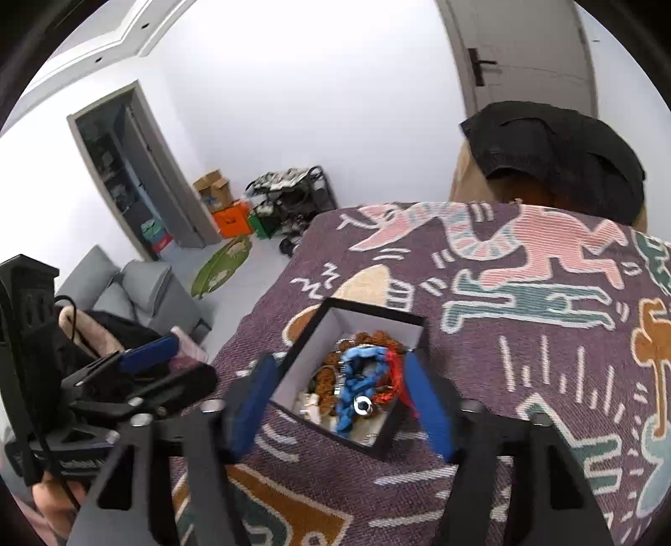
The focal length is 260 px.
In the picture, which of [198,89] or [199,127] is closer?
[198,89]

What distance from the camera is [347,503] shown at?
0.516 ft

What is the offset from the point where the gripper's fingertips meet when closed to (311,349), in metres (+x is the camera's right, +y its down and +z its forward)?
(-0.028, 0.021, 0.112)

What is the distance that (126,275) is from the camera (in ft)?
4.503

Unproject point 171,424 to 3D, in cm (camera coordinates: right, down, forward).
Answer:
(-5.4, 4.3, 6.1)

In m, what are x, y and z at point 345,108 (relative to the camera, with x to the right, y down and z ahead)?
(0.036, -1.124, 1.324)

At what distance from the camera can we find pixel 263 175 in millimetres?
1781

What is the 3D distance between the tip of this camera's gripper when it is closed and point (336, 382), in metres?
0.116

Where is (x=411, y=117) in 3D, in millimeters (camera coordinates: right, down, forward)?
(423, -1007, 1233)

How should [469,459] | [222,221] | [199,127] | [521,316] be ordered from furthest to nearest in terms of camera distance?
1. [222,221]
2. [199,127]
3. [521,316]
4. [469,459]

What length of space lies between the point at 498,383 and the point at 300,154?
188.6cm

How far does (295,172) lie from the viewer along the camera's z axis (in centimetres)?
165.7

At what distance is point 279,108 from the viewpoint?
1.444 m

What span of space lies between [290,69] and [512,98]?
134.9 centimetres

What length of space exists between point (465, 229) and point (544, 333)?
197 mm

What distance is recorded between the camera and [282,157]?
1.755 meters

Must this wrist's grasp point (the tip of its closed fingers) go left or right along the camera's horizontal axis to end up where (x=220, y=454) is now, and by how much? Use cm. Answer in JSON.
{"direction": "left", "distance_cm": 3.4}

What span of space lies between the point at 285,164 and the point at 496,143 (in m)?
1.708

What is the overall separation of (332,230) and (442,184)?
136.7 cm

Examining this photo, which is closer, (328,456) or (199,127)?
(328,456)

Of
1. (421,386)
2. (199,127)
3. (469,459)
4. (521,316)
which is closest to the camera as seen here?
(469,459)

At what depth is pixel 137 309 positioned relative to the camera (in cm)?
124.7

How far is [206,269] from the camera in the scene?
2.189m

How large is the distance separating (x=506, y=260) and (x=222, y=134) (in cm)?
226.1

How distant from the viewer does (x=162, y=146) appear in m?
1.677

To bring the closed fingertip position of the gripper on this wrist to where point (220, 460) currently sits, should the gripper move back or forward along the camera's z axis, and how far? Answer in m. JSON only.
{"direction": "back", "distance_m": 0.076}

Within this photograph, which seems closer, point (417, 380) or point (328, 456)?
point (417, 380)
